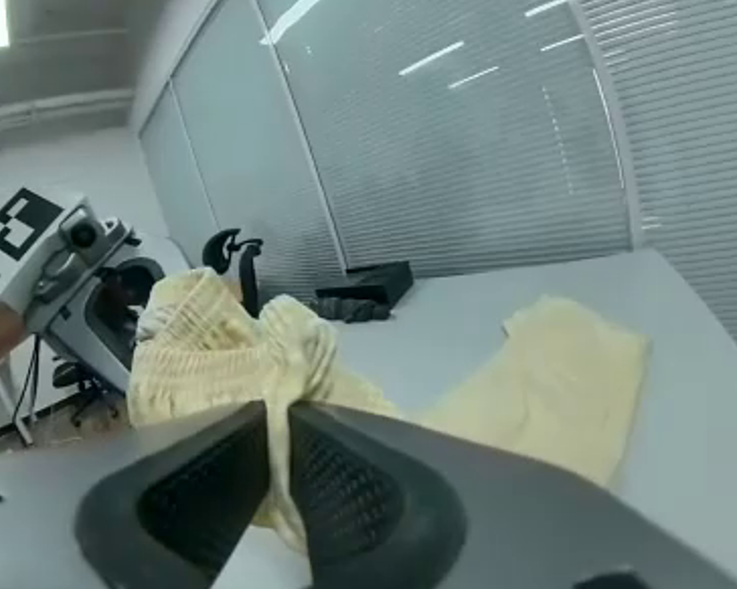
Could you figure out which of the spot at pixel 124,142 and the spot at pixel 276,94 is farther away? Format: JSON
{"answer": "spot at pixel 124,142"}
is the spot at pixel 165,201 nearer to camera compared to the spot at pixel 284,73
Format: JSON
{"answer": false}
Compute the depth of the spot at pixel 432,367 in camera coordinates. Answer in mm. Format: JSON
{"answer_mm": 581}
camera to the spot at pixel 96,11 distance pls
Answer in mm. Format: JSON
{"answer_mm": 1283}
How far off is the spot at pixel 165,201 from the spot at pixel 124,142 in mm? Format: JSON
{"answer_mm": 824}
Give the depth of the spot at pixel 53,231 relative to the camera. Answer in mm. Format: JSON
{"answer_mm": 128}
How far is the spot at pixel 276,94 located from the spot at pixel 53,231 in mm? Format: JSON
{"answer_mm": 1378}
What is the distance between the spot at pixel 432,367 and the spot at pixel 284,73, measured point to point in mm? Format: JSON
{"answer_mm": 1294}
